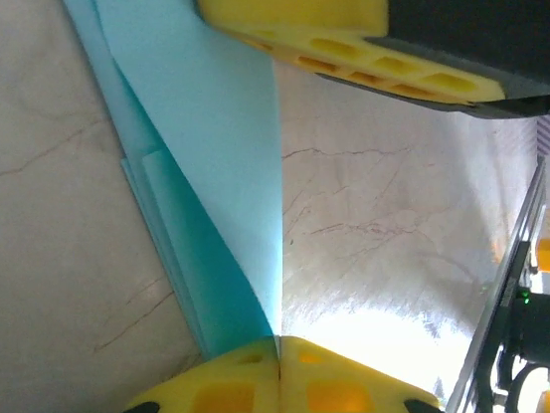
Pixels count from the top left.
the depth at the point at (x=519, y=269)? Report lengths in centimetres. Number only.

37.7

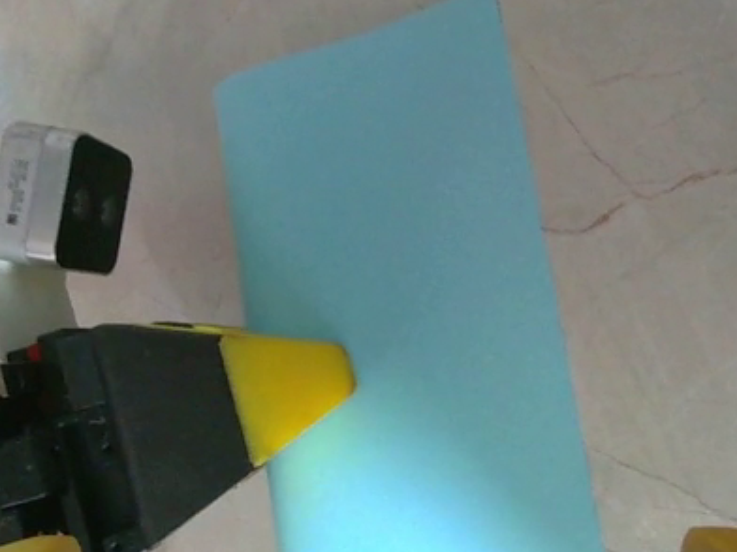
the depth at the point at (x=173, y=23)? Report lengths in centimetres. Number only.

31.8

